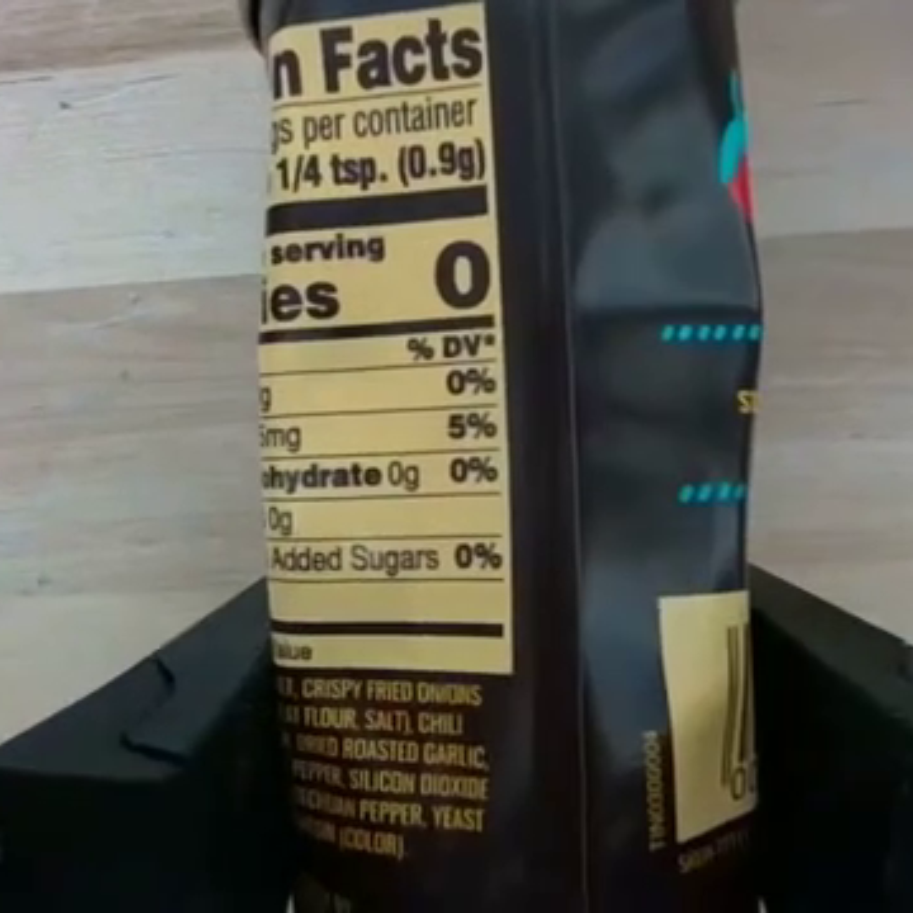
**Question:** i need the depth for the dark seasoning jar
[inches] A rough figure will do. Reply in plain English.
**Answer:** The range from the camera to the dark seasoning jar is 3 inches.

